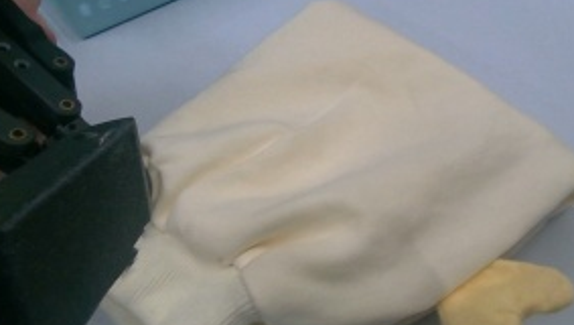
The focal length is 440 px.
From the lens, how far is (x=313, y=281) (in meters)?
0.138

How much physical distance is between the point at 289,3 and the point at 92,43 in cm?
15.5

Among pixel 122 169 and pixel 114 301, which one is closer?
pixel 122 169

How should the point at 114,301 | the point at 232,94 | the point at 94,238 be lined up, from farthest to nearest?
the point at 232,94
the point at 114,301
the point at 94,238

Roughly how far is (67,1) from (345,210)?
0.928ft

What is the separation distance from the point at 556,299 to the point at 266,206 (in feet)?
0.323

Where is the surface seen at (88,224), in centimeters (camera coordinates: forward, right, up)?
(7.5, -3.2, -1.0)

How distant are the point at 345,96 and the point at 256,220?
3.02 inches

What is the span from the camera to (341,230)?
0.148m

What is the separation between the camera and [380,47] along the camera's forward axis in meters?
0.213

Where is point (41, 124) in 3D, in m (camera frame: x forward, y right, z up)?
(0.178, -0.093, 0.015)

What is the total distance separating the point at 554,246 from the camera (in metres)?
0.185

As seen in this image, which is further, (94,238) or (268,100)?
(268,100)

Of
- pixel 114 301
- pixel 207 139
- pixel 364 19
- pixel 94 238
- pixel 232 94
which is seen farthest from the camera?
pixel 364 19

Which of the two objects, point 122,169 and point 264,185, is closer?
point 122,169

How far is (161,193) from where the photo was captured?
0.169 m

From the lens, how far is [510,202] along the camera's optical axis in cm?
16.1

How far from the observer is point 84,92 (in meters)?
0.311

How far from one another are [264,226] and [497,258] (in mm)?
82

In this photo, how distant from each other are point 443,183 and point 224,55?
20.3 cm

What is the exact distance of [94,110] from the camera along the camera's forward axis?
29.8 cm

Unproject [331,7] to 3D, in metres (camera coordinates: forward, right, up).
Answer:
(0.237, 0.025, 0.085)

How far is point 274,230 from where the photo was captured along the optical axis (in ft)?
0.487
